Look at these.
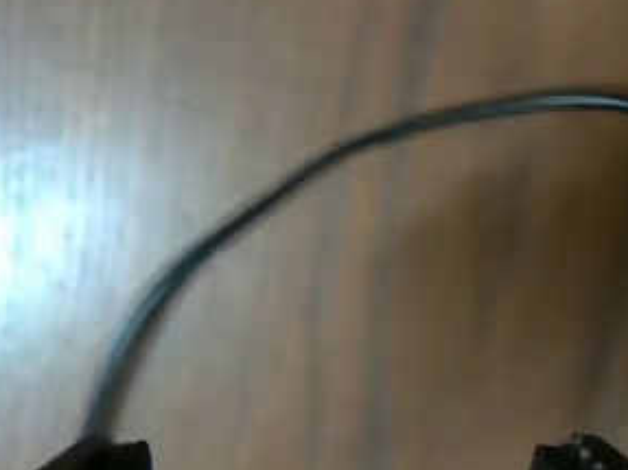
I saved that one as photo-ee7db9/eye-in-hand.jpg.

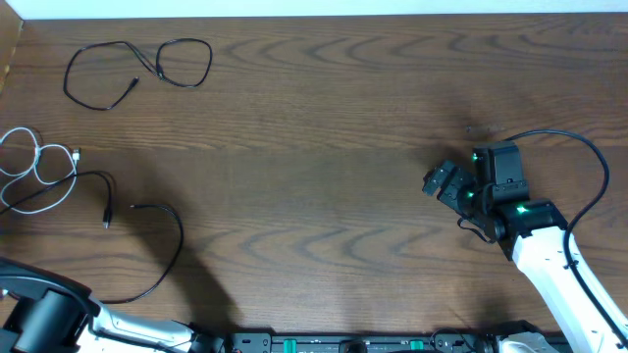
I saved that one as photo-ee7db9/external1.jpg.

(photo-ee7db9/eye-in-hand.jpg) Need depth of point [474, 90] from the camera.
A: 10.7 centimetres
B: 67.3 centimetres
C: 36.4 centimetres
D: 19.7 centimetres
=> D: 19.7 centimetres
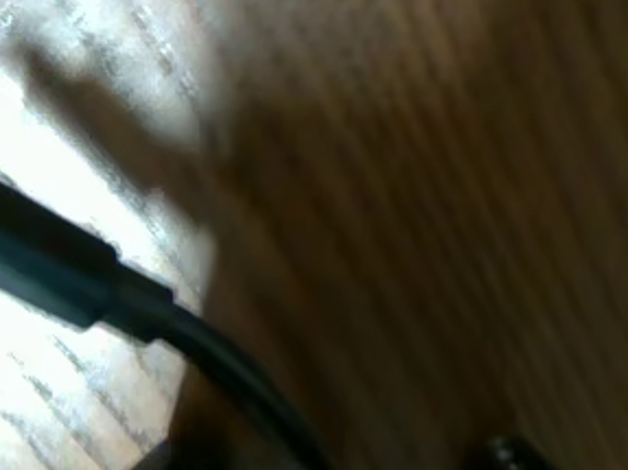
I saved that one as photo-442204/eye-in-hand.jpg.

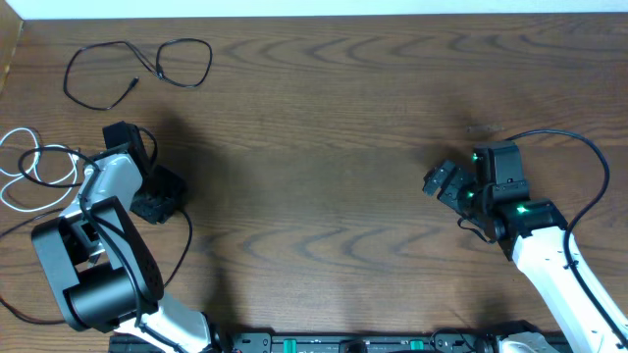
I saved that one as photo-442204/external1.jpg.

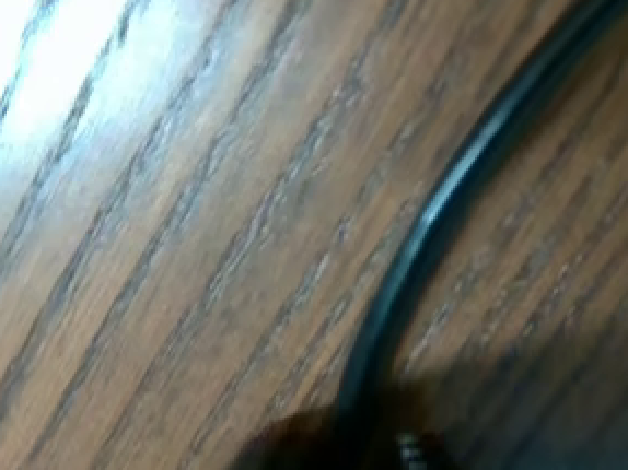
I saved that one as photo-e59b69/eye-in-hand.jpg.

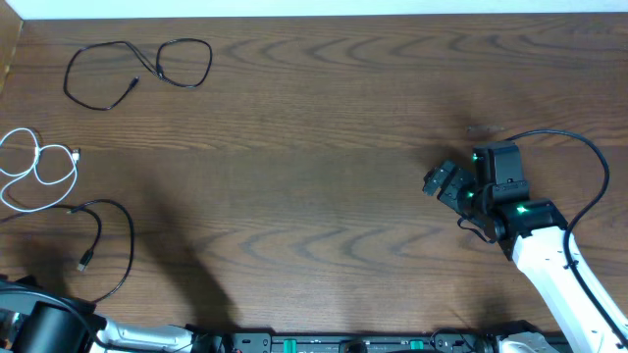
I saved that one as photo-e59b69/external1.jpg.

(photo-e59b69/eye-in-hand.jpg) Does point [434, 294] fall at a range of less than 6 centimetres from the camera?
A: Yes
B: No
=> B: No
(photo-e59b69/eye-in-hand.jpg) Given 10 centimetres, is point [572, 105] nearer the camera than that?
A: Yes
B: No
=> A: Yes
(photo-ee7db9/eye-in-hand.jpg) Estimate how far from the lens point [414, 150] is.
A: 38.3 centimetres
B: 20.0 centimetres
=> B: 20.0 centimetres
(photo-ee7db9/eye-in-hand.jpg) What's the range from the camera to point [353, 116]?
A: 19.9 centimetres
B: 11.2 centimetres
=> A: 19.9 centimetres
